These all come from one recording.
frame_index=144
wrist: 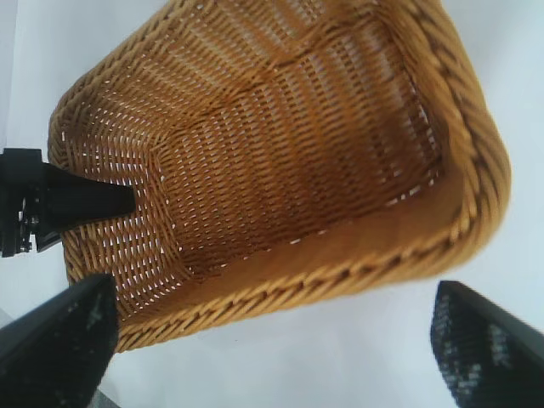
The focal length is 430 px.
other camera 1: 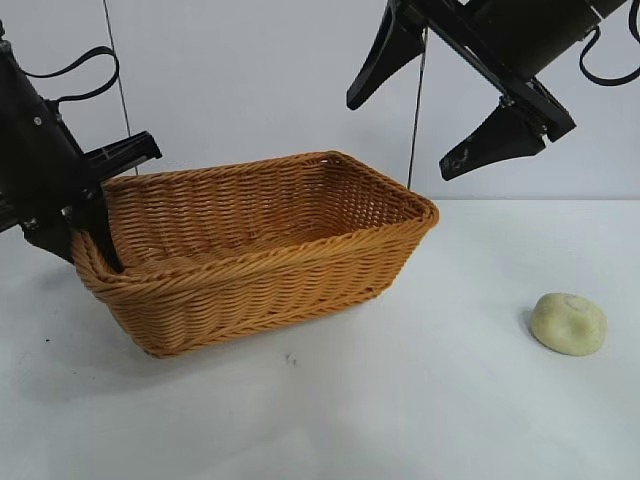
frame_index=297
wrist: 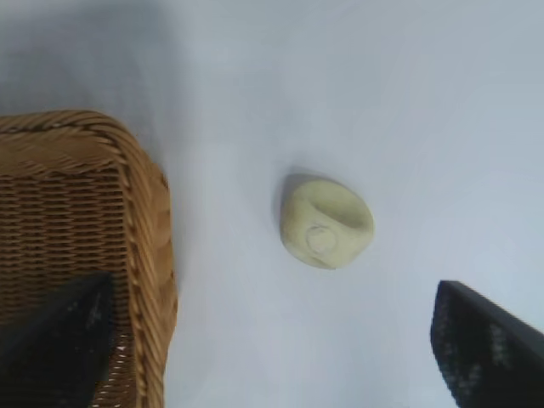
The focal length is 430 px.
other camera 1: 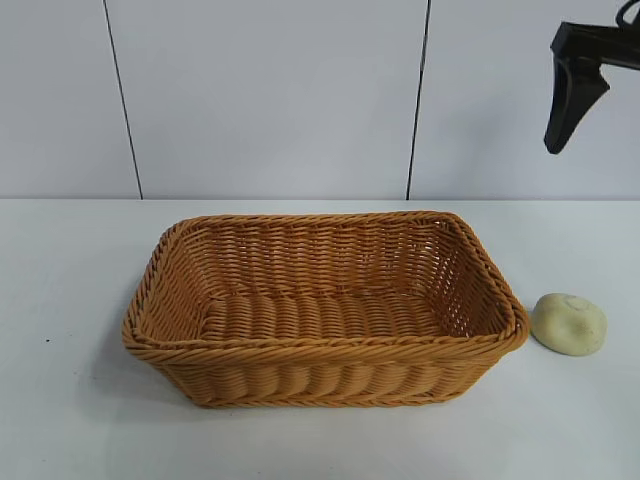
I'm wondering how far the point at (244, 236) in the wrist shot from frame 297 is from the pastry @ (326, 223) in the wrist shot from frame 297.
roughly 75 mm

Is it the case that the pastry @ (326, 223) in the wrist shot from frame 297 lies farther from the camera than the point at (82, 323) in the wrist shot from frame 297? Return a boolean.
True

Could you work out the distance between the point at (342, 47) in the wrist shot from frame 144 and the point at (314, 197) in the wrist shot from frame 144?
Close to 108 mm.

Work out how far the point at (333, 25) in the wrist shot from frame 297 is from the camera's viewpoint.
The camera is 295 mm from the point at (333, 25) in the wrist shot from frame 297.

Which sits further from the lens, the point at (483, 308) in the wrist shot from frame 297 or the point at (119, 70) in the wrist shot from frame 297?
the point at (119, 70) in the wrist shot from frame 297

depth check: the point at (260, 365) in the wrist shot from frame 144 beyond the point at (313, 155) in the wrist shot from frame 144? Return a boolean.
True

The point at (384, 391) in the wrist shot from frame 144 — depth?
The point at (384, 391) in the wrist shot from frame 144 sits about 314 mm away.

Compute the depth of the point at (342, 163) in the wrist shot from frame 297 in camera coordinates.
Roughly 303 mm from the viewpoint.

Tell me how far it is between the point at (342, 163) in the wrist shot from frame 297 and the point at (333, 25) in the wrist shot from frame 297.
Straight line: 94 mm.

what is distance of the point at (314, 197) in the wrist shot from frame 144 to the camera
Its depth is about 321 mm.

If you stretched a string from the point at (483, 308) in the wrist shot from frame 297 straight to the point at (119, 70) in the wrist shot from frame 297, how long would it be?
I get 296 mm.

